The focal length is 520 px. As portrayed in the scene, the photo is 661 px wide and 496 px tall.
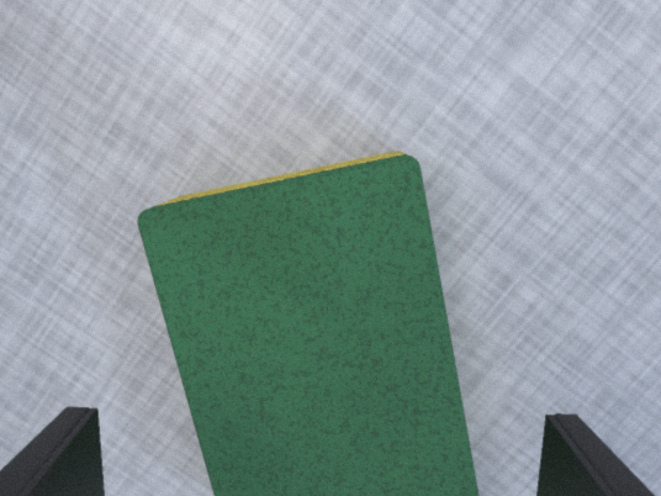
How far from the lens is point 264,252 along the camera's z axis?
0.13 metres

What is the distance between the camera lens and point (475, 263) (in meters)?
0.15

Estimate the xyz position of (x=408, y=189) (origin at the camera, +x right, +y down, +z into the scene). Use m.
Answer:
(0.018, -0.014, 0.122)

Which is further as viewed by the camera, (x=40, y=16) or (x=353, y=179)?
(x=40, y=16)

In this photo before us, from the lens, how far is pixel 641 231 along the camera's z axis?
150 millimetres

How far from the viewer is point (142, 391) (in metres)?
0.17

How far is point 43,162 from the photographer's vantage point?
0.15 metres

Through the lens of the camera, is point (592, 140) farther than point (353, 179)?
Yes

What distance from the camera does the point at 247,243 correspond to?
0.416ft

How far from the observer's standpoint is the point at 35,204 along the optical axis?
0.16 meters

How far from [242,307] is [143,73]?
2.87 inches

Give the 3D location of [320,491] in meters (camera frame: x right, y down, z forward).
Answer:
(-0.003, 0.065, 0.141)

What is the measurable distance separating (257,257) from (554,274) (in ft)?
0.29

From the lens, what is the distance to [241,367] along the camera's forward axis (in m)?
0.13

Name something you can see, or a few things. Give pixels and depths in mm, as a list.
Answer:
- sponge [317,347]: 132 mm

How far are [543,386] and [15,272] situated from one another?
166 mm

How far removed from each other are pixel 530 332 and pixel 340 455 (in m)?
0.07
